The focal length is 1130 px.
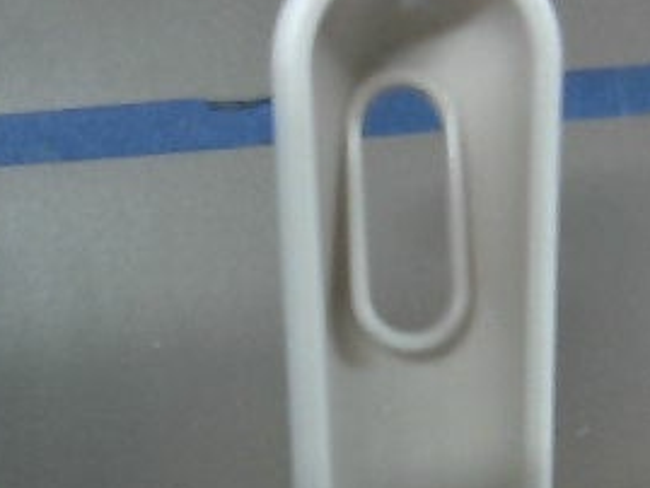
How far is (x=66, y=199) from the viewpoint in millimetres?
215

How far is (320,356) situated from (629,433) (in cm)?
10.3

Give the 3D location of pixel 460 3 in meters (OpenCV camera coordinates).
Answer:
(0.016, -0.028, 0.132)

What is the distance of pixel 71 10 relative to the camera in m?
0.22

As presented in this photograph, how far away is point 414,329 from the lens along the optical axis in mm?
212

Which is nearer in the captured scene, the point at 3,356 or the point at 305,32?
the point at 305,32

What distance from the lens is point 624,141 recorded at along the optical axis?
21.9 centimetres

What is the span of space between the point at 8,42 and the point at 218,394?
3.07 inches

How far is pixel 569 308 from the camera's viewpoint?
215mm

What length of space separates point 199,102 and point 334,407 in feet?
0.31

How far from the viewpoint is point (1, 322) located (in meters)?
0.21

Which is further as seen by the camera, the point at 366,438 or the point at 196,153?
the point at 196,153

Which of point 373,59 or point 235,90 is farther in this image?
point 235,90

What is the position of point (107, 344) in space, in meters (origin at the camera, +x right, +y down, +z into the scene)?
(-0.041, 0.019, 0.212)

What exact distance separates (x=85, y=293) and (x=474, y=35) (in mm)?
106

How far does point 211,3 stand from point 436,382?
0.356 feet

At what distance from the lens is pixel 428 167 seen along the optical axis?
0.22 meters

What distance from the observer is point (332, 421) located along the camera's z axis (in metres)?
0.14

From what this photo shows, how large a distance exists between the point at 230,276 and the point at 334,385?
0.08 meters

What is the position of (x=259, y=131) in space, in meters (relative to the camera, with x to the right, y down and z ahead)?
(-0.012, -0.021, 0.218)

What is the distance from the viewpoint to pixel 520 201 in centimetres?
13.4
